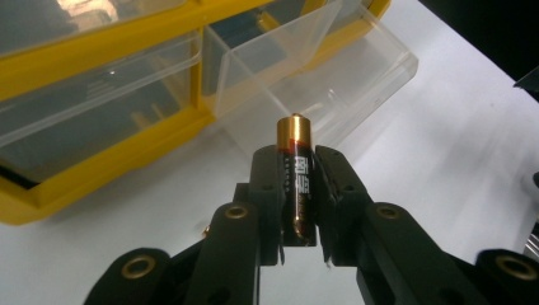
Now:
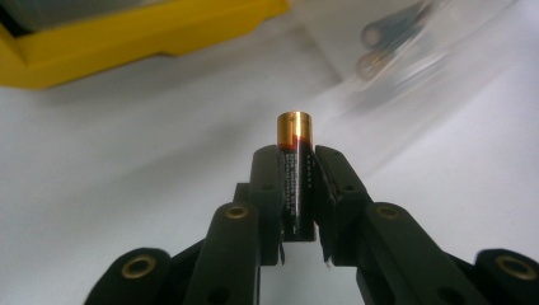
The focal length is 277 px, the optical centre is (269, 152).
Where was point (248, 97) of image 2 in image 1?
[197, 189]
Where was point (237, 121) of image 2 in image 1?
[191, 209]
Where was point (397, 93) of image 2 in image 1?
hidden
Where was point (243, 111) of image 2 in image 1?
[194, 201]
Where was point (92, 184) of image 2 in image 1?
[92, 279]
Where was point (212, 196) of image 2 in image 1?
hidden
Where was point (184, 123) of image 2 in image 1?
[153, 219]
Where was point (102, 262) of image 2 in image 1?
out of view
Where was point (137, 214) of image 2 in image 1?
hidden
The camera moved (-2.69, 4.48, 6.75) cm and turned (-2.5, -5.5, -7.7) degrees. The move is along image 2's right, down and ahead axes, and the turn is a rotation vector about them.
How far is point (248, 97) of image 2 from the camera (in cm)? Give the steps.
In image 1: (197, 189)
Lens distortion: small
With the camera's turn undone = (197, 189) rotated by (2.5, 5.5, 7.7) degrees = (222, 168)
Disparity in y = 168 − 97 = 71 px
Pixels from centre = 168 − 152 = 16 px
Depth = (focal length × move down − pixels from centre × move ahead) ÷ disparity = (277 × 4.48 − 16 × 6.75) ÷ 71 = (1240.96 − 108) ÷ 71 = 1132.96 ÷ 71 = 16.0 cm
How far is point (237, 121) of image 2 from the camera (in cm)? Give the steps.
In image 1: (191, 209)
Lens distortion: small
With the camera's turn undone = (191, 209) rotated by (2.5, 5.5, 7.7) degrees = (214, 187)
Disparity in y = 187 − 121 = 66 px
Pixels from centre = 187 − 152 = 35 px
Depth = (focal length × move down − pixels from centre × move ahead) ÷ disparity = (277 × 4.48 − 35 × 6.75) ÷ 66 = (1240.96 − 236.25) ÷ 66 = 1004.71 ÷ 66 = 15.2 cm
